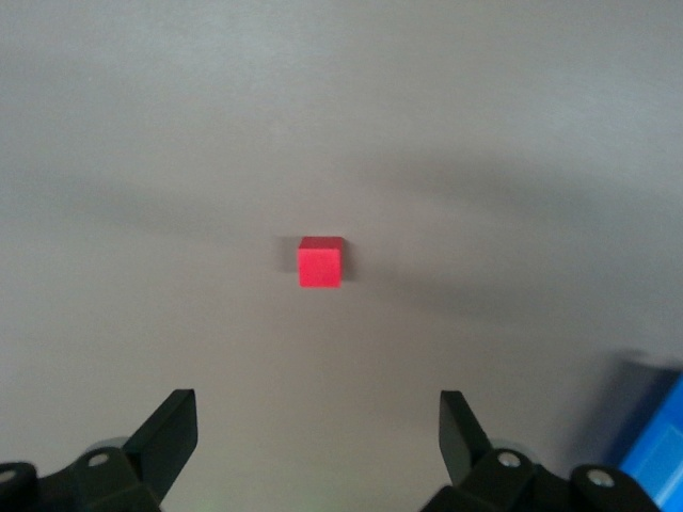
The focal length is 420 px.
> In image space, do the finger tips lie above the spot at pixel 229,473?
yes
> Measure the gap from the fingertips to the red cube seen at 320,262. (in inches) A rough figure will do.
7
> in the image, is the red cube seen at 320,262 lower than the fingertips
no
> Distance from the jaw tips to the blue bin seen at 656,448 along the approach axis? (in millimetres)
194
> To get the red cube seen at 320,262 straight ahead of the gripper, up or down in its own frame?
up
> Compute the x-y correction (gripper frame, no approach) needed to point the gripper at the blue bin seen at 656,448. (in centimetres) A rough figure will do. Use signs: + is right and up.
+29, -12
